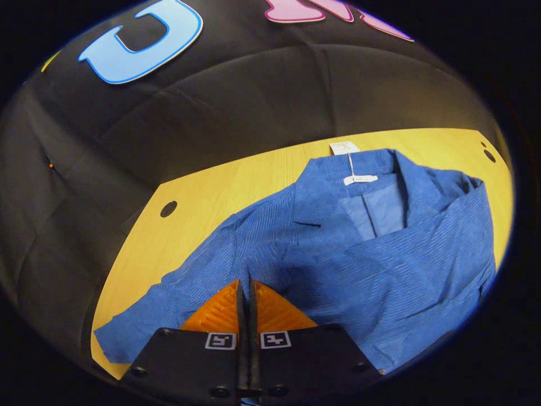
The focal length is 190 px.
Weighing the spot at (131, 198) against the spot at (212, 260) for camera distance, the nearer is the spot at (212, 260).
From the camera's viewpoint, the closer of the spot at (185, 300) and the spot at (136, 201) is the spot at (185, 300).
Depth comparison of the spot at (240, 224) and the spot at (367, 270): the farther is the spot at (240, 224).
